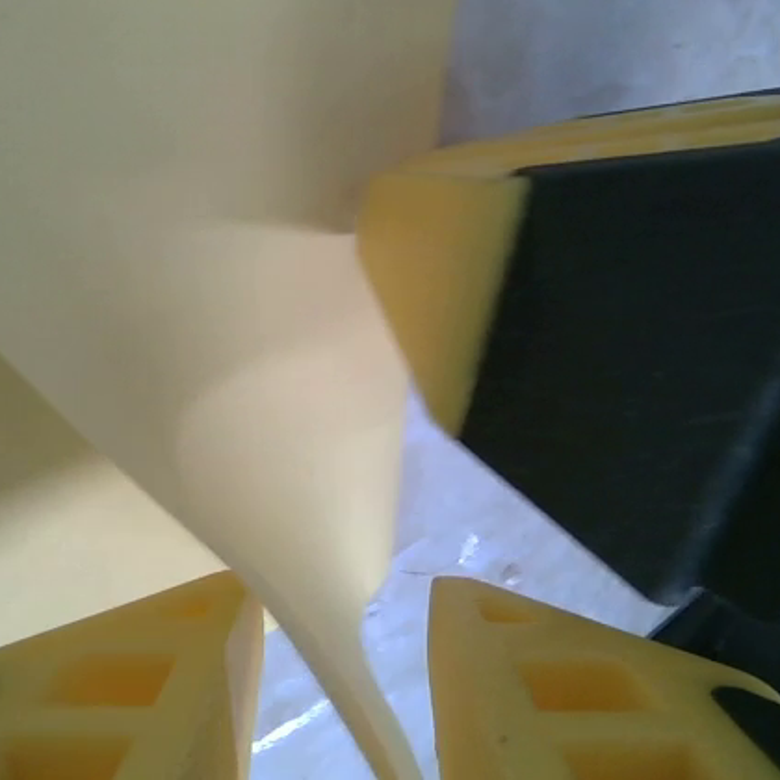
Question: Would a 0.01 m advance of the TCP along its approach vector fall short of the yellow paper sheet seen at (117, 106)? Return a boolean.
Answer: True

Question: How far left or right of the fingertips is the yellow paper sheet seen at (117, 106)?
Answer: The arm's lateral step to align the jaws with the yellow paper sheet seen at (117, 106) is 0.028 m left.

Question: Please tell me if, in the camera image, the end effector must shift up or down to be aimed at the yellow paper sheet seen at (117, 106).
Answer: For the fingers to point right at the yellow paper sheet seen at (117, 106), the wrist-cam view says move up.

